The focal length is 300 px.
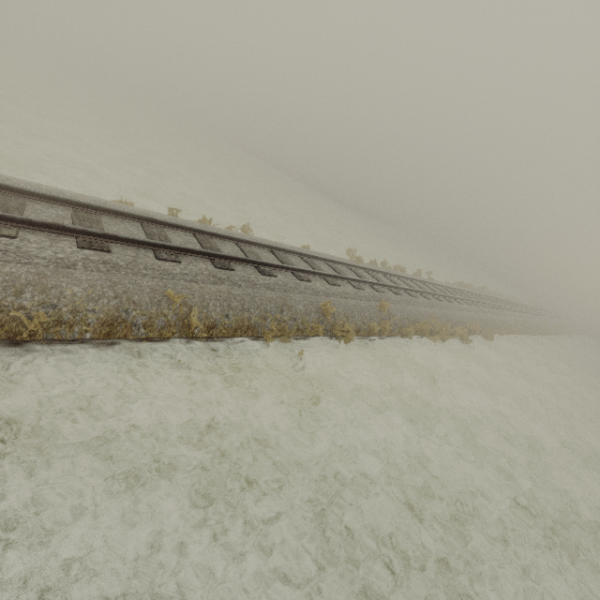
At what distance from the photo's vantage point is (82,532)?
341 centimetres

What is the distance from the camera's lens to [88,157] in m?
15.4

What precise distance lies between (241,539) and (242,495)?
565mm

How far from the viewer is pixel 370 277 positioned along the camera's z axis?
1405 centimetres

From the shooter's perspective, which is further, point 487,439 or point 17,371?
point 487,439

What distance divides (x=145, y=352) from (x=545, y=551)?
28.7 ft

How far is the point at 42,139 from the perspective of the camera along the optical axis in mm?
14633

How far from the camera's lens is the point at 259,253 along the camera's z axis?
1007cm

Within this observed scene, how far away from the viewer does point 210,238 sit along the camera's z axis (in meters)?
9.10

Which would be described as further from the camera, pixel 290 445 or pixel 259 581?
pixel 290 445

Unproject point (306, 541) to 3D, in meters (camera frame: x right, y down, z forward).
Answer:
(0.09, 3.50, 4.35)

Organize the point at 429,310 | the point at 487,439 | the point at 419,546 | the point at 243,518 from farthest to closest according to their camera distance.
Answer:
the point at 429,310
the point at 487,439
the point at 419,546
the point at 243,518

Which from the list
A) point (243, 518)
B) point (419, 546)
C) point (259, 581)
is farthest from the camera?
point (419, 546)

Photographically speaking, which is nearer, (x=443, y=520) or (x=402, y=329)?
(x=443, y=520)

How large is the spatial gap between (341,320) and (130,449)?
19.1 ft

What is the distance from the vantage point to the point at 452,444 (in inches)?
302

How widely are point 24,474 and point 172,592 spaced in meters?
2.24

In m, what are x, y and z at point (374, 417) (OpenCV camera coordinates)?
(1.82, 2.88, 7.33)

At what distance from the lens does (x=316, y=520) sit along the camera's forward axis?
15.3 feet

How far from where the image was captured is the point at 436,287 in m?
19.0

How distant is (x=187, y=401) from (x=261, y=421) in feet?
4.69

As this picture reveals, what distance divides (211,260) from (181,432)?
4.36 meters
